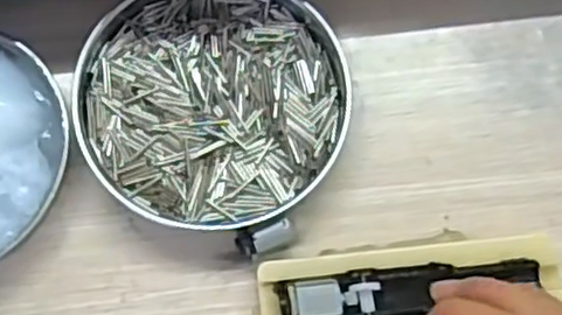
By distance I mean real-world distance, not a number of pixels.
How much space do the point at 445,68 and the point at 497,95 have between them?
0.030 metres

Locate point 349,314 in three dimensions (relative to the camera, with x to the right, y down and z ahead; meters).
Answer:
(0.030, 0.070, 0.356)

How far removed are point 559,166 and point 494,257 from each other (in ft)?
0.229

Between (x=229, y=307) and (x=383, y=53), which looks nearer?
(x=229, y=307)

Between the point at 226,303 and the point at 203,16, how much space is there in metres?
0.149

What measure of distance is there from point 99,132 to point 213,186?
64 millimetres

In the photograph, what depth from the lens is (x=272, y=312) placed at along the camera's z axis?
0.355m

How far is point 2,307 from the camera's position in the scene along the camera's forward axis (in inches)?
14.34

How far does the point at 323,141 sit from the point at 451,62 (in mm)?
88

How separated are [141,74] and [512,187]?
197mm

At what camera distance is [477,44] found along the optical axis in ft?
1.383

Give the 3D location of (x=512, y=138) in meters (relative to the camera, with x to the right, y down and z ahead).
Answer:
(0.119, -0.011, 0.409)

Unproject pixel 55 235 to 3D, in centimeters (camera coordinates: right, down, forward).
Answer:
(-11.3, 3.9, 37.9)

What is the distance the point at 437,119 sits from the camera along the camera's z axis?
40.9 cm

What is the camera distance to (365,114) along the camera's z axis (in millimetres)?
407

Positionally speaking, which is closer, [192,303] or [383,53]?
[192,303]

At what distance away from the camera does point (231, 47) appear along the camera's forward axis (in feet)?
1.315

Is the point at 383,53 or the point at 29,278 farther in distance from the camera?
the point at 383,53

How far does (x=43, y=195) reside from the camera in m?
0.363

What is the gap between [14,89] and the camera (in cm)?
37.9

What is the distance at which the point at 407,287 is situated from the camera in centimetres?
36.3
